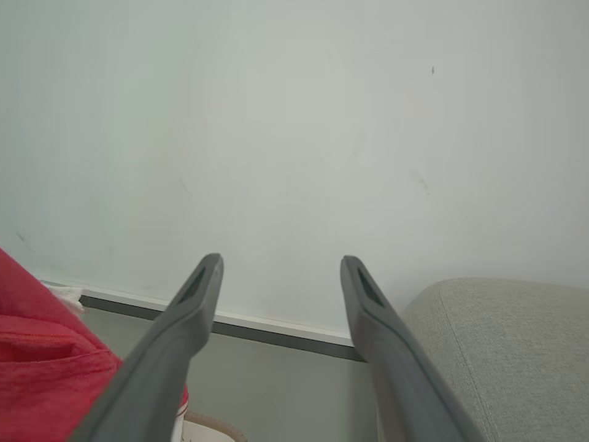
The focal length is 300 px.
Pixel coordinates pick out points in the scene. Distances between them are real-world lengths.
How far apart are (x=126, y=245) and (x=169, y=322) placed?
0.685 m

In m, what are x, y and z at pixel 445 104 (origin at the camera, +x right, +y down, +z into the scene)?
(0.224, -0.173, 0.459)

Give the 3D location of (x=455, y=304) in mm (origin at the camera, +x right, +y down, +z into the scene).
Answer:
(203, 106, 372)

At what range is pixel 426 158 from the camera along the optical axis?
0.491 metres

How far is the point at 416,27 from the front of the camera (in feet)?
1.408

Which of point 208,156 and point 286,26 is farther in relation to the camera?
point 208,156

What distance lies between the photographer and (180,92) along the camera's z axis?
514 millimetres

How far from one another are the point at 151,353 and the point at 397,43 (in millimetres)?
503

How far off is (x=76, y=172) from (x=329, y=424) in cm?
72.3

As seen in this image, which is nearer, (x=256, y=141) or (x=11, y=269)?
(x=11, y=269)

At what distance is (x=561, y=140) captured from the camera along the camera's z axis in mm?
448

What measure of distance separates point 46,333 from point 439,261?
574 mm

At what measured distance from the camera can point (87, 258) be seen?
0.698 meters

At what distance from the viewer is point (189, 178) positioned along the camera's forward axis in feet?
1.876

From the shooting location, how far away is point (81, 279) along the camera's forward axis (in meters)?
0.728

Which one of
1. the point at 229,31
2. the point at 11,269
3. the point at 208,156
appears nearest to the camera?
the point at 11,269

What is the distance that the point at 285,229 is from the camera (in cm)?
58.1

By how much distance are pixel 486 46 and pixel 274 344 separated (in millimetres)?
682

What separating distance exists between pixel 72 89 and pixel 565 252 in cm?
93.1

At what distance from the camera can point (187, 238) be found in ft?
2.056

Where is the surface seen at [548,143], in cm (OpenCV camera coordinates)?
(38.0, -11.7, 45.3)

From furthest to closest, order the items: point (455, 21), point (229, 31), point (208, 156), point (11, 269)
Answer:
point (208, 156) → point (229, 31) → point (455, 21) → point (11, 269)

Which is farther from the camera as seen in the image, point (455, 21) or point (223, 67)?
point (223, 67)
